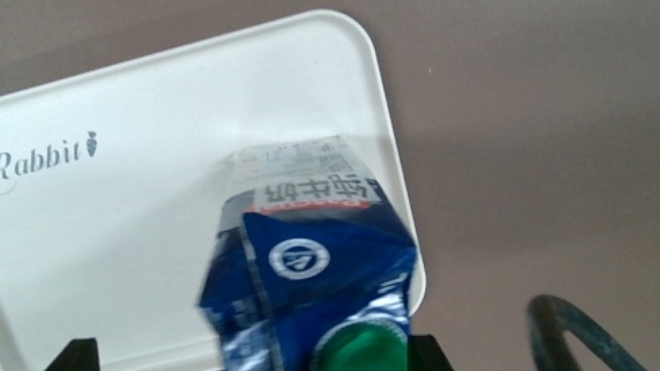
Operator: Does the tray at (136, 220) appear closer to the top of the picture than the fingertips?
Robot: Yes.
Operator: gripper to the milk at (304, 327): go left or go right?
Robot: Right.
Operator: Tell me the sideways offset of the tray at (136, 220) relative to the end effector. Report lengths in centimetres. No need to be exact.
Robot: Left by 9 centimetres.
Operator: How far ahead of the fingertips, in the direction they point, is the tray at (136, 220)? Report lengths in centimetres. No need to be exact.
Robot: ~19 centimetres.
